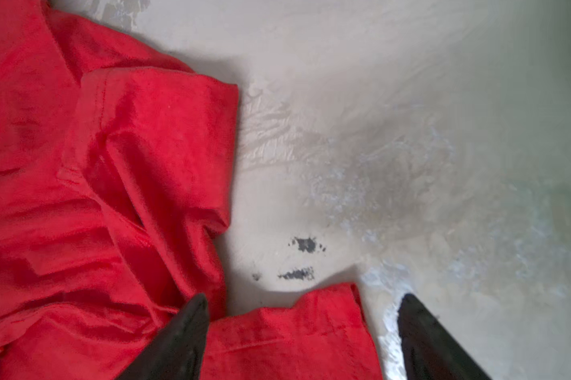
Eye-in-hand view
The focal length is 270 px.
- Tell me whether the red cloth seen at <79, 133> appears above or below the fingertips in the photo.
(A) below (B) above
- B
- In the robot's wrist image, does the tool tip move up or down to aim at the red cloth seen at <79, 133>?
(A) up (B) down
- A
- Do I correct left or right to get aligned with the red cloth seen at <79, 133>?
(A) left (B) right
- A
